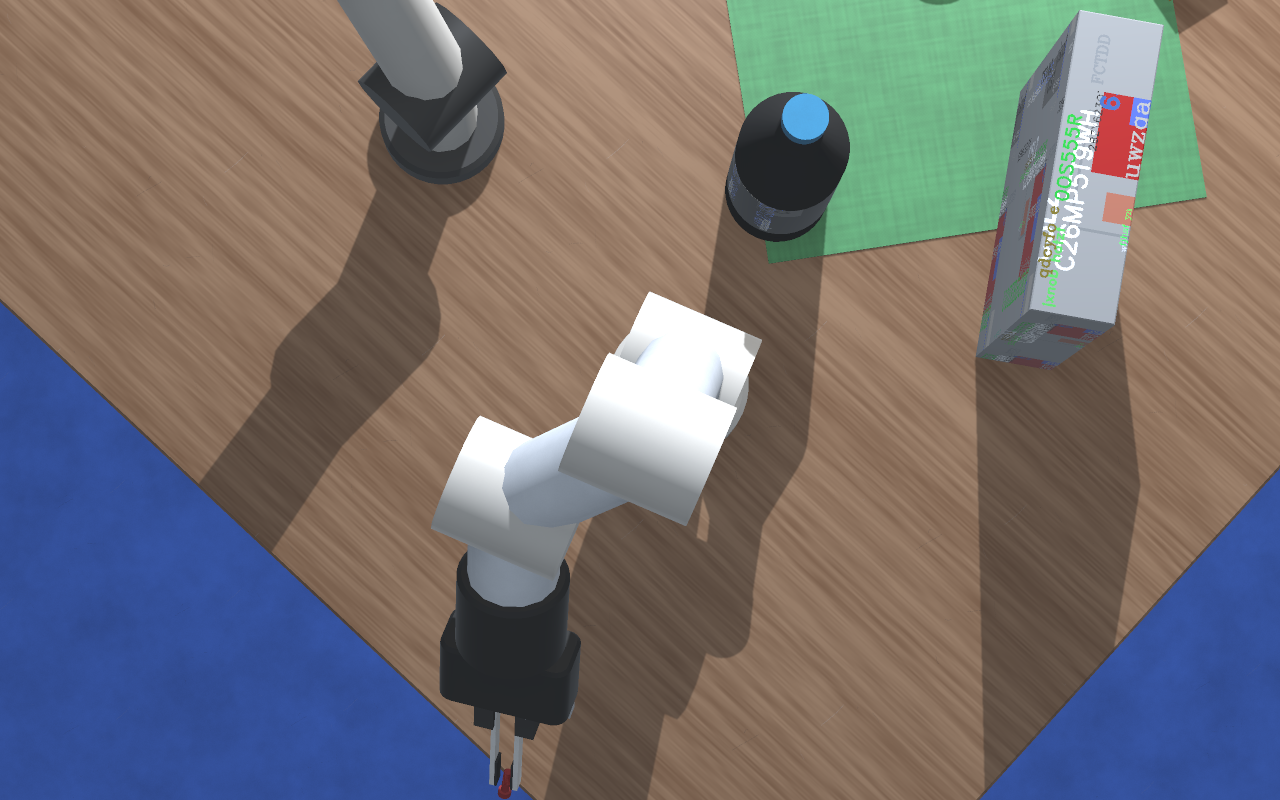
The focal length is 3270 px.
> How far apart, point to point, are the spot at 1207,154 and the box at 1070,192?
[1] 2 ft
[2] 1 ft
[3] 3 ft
[2]
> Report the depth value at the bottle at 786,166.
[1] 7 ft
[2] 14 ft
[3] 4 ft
[1]
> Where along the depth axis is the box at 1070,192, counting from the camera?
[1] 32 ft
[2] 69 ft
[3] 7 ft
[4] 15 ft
[3]
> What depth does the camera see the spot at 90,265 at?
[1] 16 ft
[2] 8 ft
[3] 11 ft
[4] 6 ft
[2]
